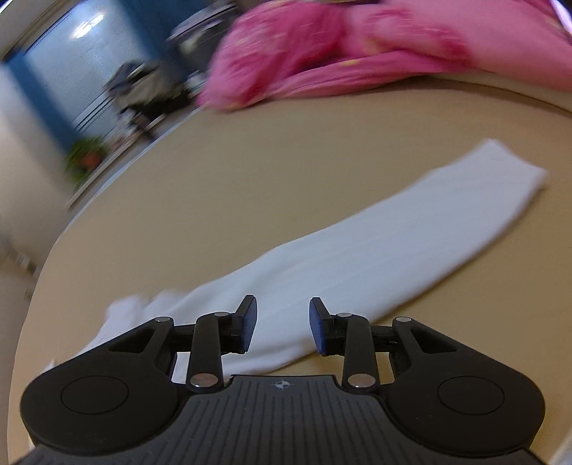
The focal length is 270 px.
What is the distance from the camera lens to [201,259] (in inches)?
17.14

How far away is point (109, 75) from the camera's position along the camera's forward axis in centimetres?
175.5

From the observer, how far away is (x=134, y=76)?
1582 millimetres

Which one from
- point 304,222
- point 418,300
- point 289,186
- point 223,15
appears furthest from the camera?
point 223,15

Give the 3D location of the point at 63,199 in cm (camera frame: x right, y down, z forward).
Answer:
(-173.8, -31.9, 154.0)

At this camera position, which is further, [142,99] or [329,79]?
[142,99]

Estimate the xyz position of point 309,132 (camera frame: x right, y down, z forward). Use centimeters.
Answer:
(5.1, -24.2, 57.0)

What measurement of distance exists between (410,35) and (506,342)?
55.6 cm

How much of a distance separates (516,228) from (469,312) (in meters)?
0.124

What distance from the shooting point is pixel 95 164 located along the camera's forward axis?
180.3 cm

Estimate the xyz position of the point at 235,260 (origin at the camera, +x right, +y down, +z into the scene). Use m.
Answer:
(-0.076, 0.030, 0.398)

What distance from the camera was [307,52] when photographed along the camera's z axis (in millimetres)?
620

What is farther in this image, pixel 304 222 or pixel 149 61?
pixel 149 61

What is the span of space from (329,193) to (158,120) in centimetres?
180.5

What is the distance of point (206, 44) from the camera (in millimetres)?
1511

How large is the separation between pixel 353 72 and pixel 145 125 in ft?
5.538

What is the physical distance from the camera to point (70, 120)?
1.737 meters

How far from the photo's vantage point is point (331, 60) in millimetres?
645

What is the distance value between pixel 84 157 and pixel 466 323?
8.365 feet

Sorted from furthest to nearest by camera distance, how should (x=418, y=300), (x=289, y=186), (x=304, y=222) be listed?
(x=289, y=186), (x=304, y=222), (x=418, y=300)

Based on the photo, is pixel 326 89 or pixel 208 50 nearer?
pixel 326 89

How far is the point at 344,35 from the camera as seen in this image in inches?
22.82

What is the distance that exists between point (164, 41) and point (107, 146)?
108.3cm
